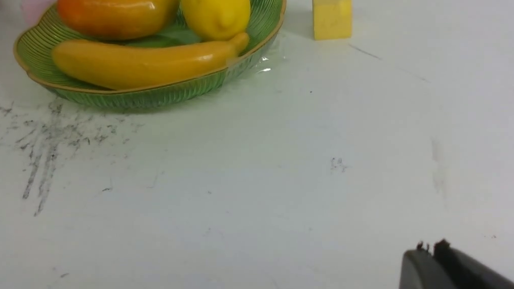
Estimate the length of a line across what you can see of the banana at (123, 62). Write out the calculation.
Real size: about 16.2 cm
Opposite edges: (56, 66), (235, 58)
Size in the image = sqrt((235 - 56)^2 + (66 - 58)^2) = 179 px
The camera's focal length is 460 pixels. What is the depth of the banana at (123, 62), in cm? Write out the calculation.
Distance = focal length * real size / size in the image = 460 * 16.2 / 179 = 41.6 cm
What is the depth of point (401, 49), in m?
0.413
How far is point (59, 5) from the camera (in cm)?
44.5
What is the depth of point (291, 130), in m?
0.347
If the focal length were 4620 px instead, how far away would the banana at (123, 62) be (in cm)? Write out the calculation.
Distance = focal length * real size / size in the image = 4620 * 16.2 / 179 = 418.1 cm
